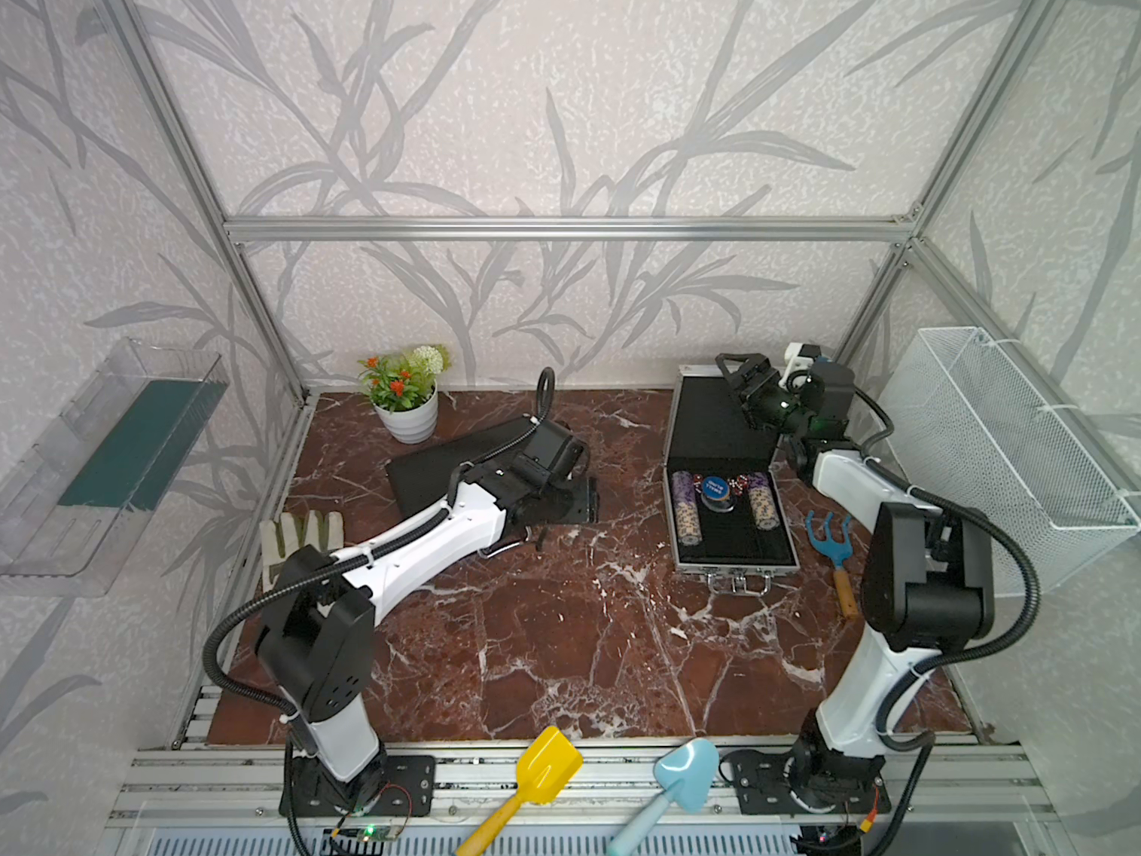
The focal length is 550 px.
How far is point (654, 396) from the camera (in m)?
1.224
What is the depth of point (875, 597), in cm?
54.2
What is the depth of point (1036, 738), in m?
0.761
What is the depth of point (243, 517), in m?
1.068
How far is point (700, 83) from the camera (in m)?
0.811
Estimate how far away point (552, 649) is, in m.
0.873
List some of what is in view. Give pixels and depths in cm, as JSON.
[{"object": "potted plant white pot", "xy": [402, 386], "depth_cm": 102.9}]
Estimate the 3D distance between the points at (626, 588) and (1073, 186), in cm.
81.7
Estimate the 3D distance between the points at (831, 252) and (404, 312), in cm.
82.4
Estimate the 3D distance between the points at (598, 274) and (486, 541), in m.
0.653
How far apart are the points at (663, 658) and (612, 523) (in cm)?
25.0
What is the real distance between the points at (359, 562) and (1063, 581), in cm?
83.6
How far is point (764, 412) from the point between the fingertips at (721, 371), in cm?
12.2
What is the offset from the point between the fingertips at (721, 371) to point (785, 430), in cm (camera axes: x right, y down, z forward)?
5.6, 10.1, -11.6
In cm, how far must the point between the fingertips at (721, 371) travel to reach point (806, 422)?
20.3
